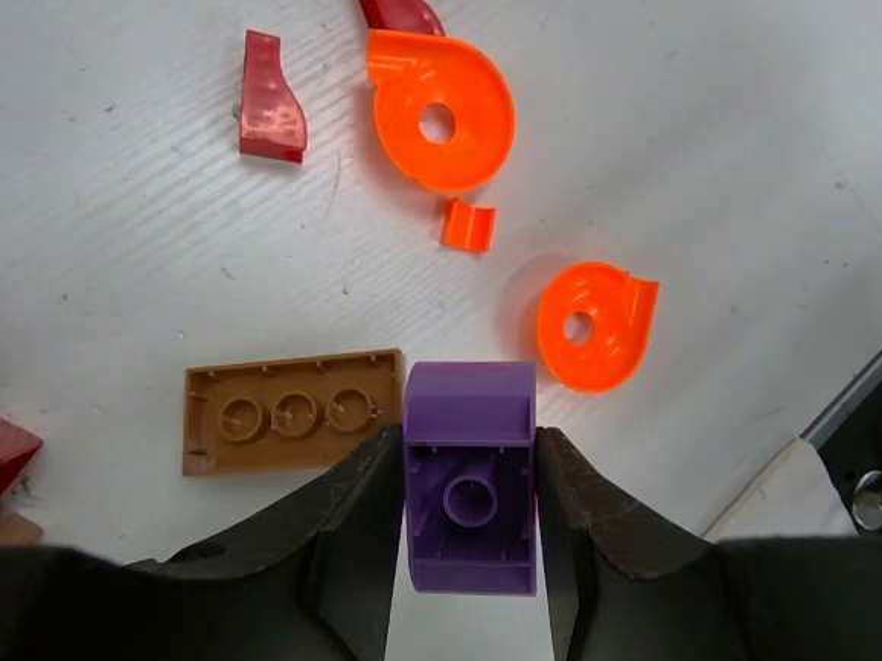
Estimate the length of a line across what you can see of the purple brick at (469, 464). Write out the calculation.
Real span ≈ 5.7 cm
Edge pixels: (469, 363), (469, 593)
Span in the image = 593 - 363 = 230 px
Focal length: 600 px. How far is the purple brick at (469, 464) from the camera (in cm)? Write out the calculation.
Distance from the camera = focal length * real span / span in the image = 600 * 5.7 / 230 = 14.9 cm
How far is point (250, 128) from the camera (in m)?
0.174
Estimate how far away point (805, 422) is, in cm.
28.4
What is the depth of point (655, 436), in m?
0.251
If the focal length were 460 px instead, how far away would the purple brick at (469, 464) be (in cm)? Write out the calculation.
Distance from the camera = focal length * real span / span in the image = 460 * 5.7 / 230 = 11.4 cm
